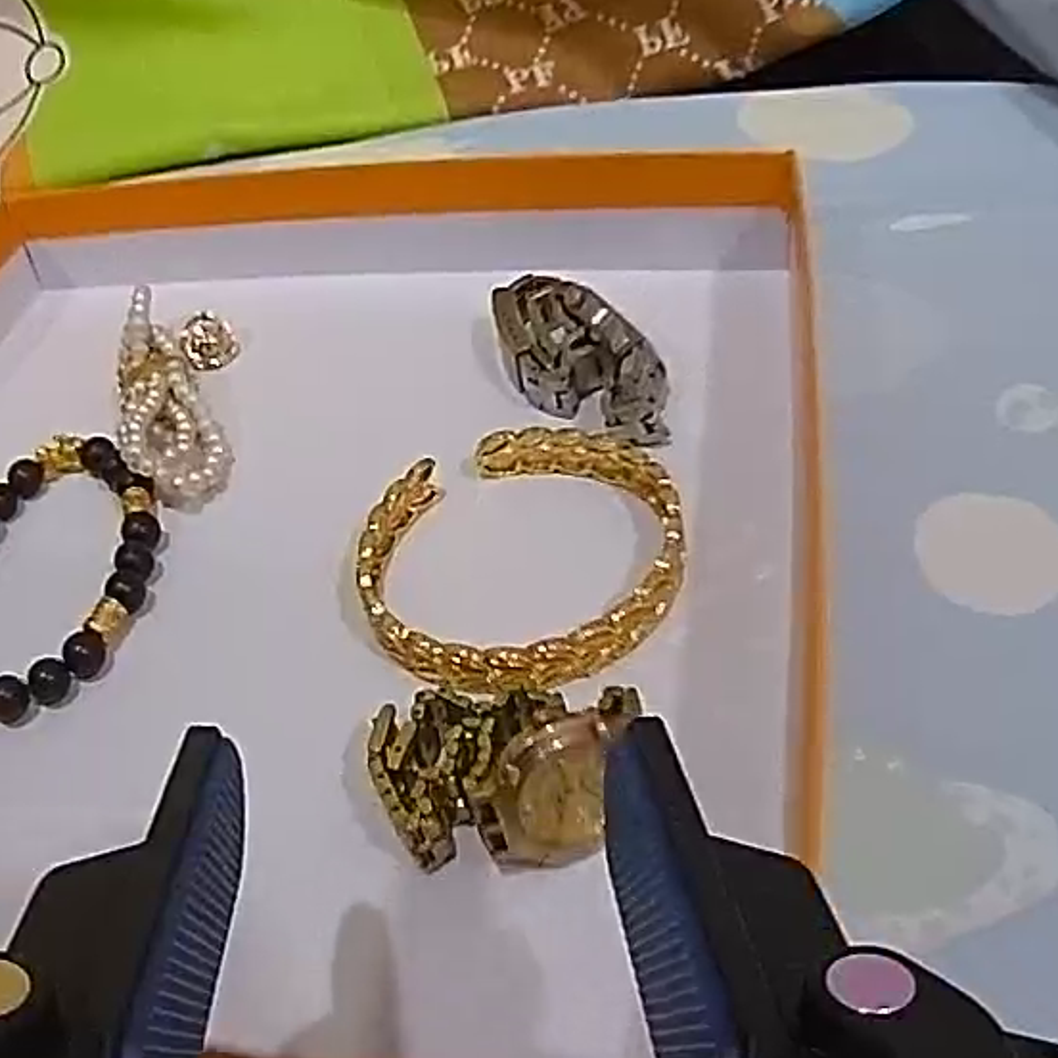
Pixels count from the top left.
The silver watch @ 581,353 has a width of 1 inch.
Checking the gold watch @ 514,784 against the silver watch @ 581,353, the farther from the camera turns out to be the silver watch.
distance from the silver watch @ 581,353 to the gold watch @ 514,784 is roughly 4 inches
